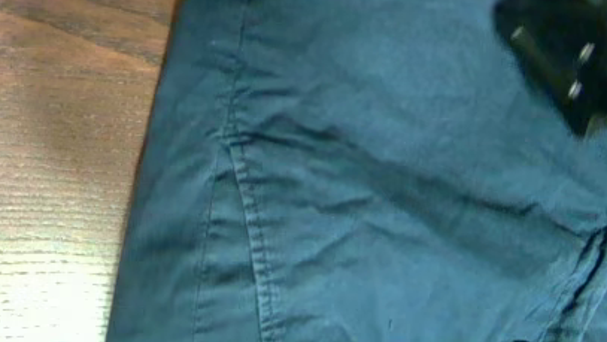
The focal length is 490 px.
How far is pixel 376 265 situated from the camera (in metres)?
0.26

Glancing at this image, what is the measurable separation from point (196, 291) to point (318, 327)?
0.07 m

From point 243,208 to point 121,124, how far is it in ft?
0.22

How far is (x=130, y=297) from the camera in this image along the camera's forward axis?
0.701 ft

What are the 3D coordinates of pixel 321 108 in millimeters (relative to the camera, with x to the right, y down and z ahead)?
(9, -31, 244)

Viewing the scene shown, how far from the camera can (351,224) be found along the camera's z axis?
0.25 meters

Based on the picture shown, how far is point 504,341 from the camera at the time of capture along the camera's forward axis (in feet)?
0.97

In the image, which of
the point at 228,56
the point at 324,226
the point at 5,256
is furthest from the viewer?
the point at 324,226

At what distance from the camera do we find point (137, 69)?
21.2 cm

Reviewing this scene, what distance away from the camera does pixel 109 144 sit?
209 millimetres

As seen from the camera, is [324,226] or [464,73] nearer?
[324,226]

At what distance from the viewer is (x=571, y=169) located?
307 millimetres

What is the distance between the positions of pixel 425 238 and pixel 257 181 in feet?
0.34

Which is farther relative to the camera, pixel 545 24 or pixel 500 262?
pixel 500 262

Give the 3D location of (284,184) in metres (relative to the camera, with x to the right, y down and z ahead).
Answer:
(-0.010, 0.007, 0.238)

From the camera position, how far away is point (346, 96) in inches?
9.78

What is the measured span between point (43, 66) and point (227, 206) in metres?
0.10

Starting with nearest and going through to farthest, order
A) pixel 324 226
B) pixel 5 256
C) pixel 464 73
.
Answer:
pixel 5 256, pixel 324 226, pixel 464 73

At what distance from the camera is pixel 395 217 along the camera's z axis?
0.860 ft

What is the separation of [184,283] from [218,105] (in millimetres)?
84

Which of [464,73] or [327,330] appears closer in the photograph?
[327,330]

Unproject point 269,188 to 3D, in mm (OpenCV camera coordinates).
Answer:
(-17, 9, 236)

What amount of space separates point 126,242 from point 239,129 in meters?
0.07
